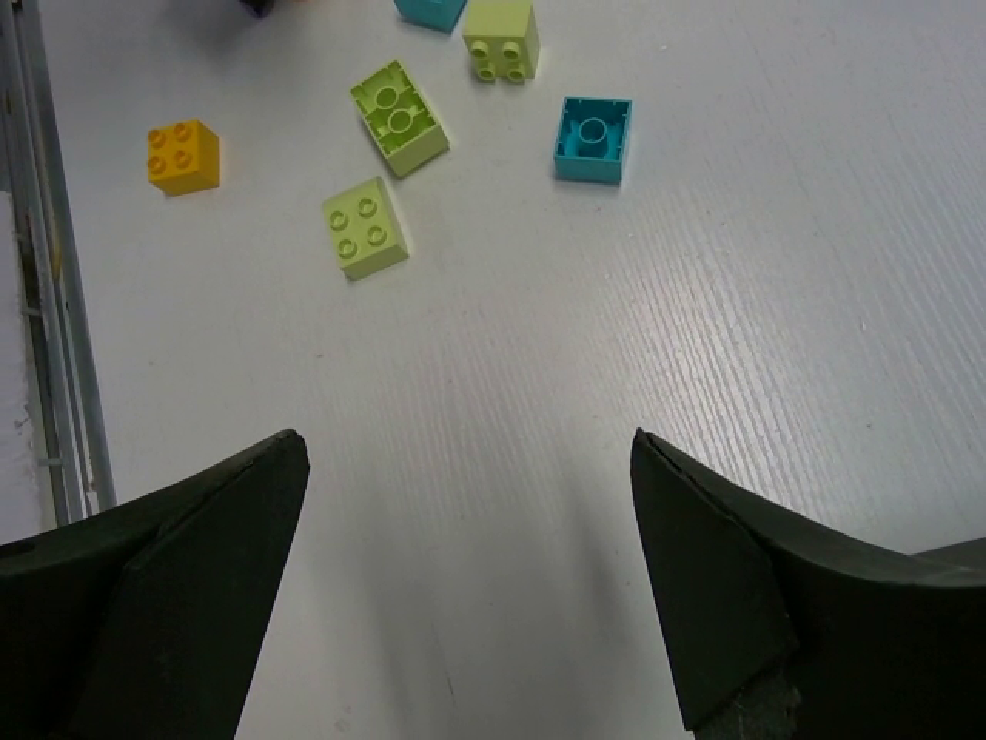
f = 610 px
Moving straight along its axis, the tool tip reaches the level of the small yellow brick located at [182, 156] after twenty-two centimetres.
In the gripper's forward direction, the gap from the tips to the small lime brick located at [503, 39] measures twenty-three centimetres.
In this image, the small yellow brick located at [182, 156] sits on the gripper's left.
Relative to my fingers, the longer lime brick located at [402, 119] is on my left.
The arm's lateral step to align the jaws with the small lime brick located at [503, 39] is one centimetre to the right.
